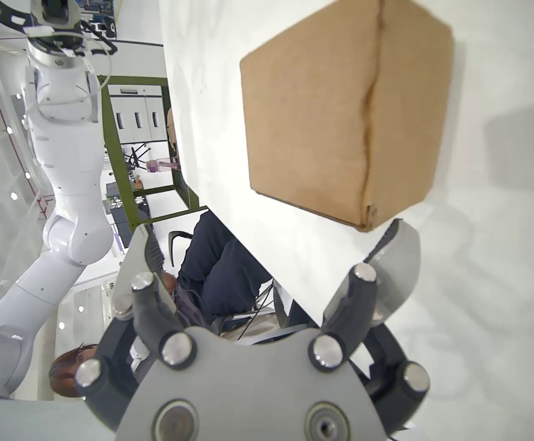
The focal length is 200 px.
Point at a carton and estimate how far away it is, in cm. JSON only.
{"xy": [346, 117], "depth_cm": 7.1}
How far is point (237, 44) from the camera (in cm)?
22.7
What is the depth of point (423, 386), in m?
0.058
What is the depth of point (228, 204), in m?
0.374
